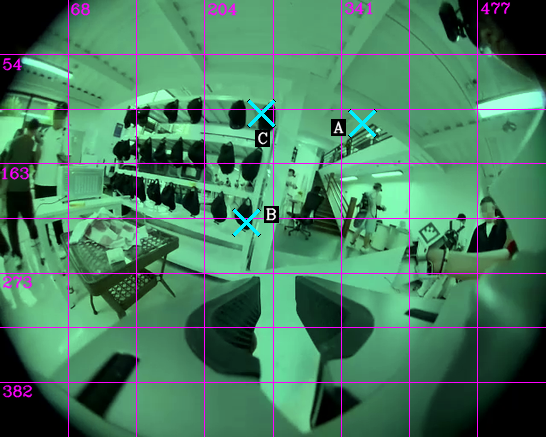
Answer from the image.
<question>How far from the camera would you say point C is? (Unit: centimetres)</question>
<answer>86 centimetres</answer>
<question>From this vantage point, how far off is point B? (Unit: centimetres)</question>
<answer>102 centimetres</answer>
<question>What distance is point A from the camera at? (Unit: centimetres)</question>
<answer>421 centimetres</answer>
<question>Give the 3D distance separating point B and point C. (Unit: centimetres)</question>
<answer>89 centimetres</answer>
